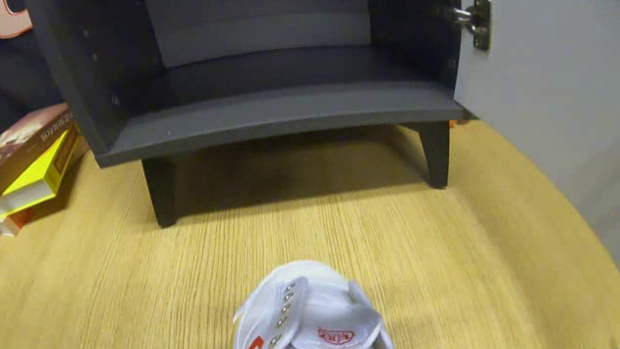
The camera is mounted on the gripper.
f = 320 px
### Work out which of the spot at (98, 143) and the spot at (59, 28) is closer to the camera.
The spot at (59, 28)

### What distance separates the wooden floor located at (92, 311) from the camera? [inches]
Roughly 9.4 in

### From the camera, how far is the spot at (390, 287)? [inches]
Roughly 10.4 in

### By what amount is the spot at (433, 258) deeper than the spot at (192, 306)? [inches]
Roughly 1.6 in

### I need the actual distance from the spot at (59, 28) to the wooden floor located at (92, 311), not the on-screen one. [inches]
Roughly 12.1 in

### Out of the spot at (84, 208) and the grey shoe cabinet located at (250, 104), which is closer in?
The grey shoe cabinet located at (250, 104)

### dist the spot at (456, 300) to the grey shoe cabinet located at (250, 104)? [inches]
Roughly 11.3 in

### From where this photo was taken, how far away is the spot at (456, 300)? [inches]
Roughly 9.8 in

